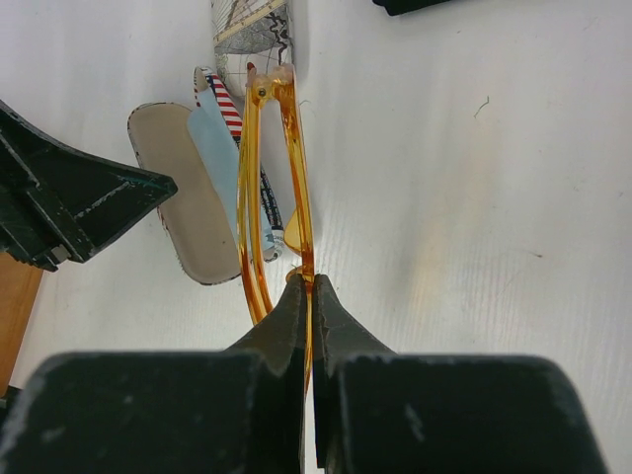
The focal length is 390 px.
what is distance of pixel (616, 55) to the camera
A rough figure will do.
Answer: 25 cm
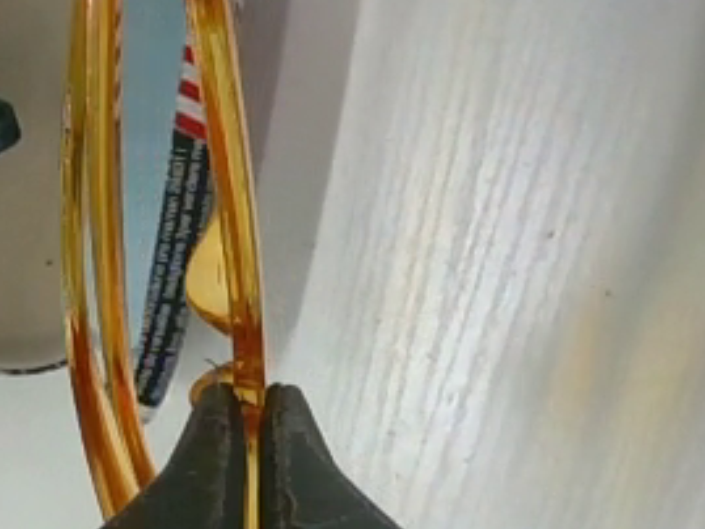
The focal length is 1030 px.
what is distance of pixel (693, 294) to the camera
A rough figure will do.
Answer: 25 cm
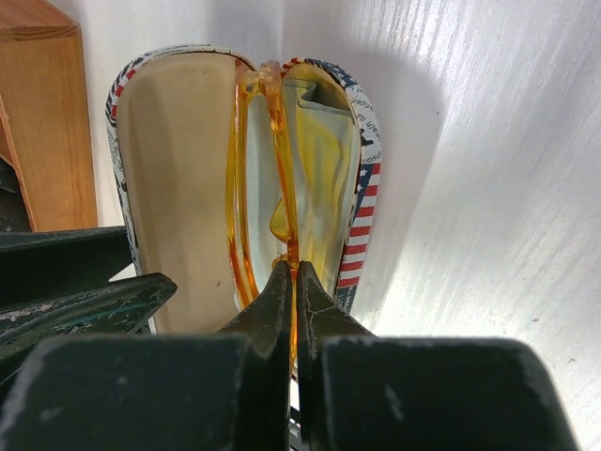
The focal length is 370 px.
what is distance of pixel (52, 130) to the camera
A rough figure will do.
Answer: 23 cm
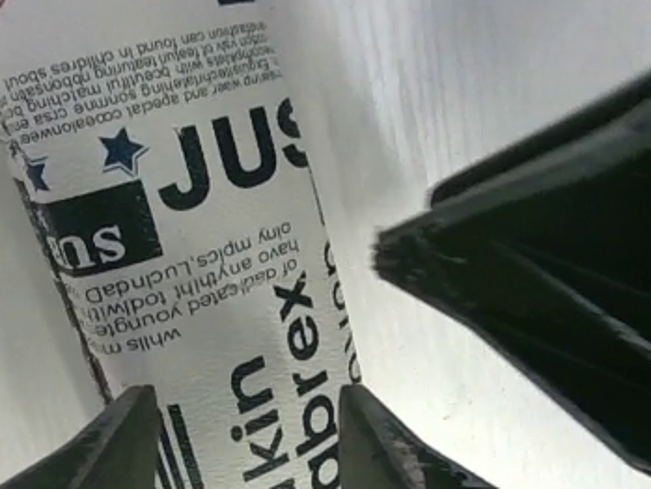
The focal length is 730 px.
what is distance of pixel (510, 204) to the camera
A rough figure will do.
Answer: 15 cm
